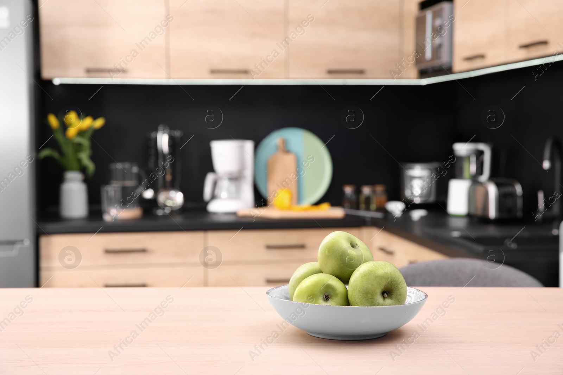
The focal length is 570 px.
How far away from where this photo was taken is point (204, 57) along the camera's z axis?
2750mm

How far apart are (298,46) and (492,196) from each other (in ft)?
3.86

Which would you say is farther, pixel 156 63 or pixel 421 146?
pixel 421 146

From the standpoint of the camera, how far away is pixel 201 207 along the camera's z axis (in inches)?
124

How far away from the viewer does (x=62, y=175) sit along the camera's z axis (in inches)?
119

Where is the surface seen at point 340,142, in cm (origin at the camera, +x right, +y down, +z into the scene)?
(34, -26, 322)

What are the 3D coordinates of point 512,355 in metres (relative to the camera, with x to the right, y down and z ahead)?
(0.30, 0.22, 0.74)

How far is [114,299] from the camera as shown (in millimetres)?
1035

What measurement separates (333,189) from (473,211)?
3.14ft

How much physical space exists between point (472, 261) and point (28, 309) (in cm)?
92

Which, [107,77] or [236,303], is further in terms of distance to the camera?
[107,77]

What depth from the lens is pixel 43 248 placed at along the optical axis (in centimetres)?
244

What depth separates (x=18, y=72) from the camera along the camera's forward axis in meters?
2.41

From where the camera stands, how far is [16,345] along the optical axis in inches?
30.7

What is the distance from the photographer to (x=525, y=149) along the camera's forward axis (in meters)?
2.61

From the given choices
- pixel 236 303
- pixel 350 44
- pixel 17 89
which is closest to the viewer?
pixel 236 303

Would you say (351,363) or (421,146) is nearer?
(351,363)

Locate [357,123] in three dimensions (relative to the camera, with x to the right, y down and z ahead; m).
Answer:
(0.43, -0.36, 3.23)

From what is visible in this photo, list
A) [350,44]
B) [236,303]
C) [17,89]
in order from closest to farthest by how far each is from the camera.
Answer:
[236,303] < [17,89] < [350,44]

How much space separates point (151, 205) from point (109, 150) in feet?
1.21

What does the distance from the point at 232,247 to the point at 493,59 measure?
135cm

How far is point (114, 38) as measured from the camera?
268 cm

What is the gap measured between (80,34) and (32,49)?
0.26 metres
